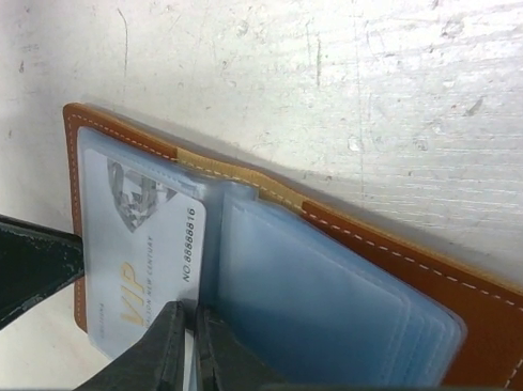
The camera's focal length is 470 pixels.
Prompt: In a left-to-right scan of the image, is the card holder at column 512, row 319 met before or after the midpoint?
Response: After

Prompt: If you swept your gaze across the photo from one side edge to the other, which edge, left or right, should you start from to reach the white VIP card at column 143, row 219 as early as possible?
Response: Left

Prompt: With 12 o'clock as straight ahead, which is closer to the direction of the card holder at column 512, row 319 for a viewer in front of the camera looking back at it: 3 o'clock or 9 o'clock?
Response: 9 o'clock

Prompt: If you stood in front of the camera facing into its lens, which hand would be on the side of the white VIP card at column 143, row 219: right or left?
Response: Right

